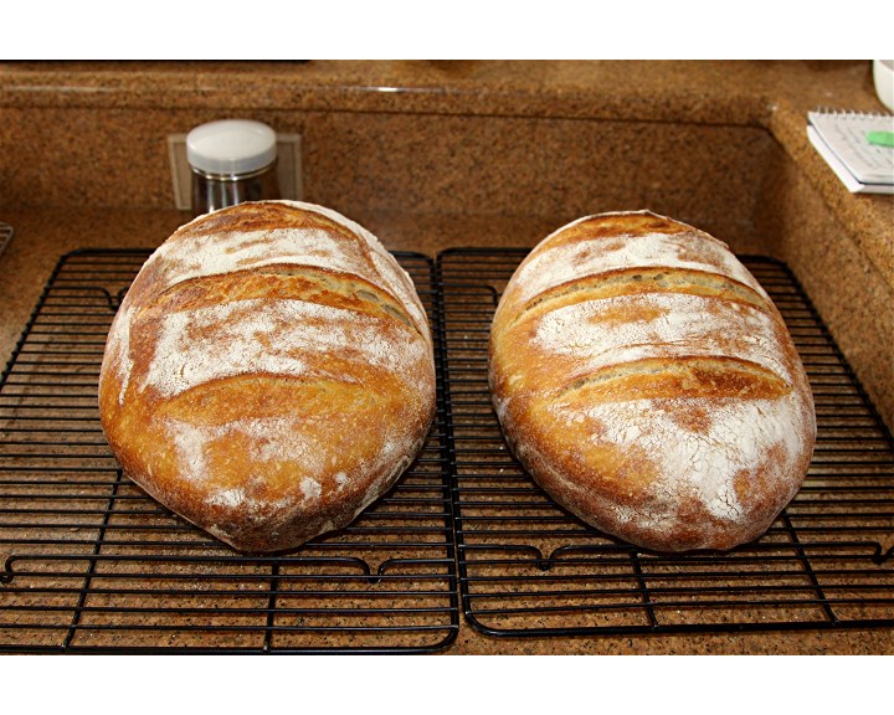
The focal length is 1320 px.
Question: I need the width of the metal canister located at 231,164.
Answer: about 7.9 cm

Question: Give me a length estimate for the canister lid located at 231,147.
Answer: about 7.1 cm

Question: Could you estimate how far the canister lid located at 231,147 is from the camera?
Answer: about 105.8 cm

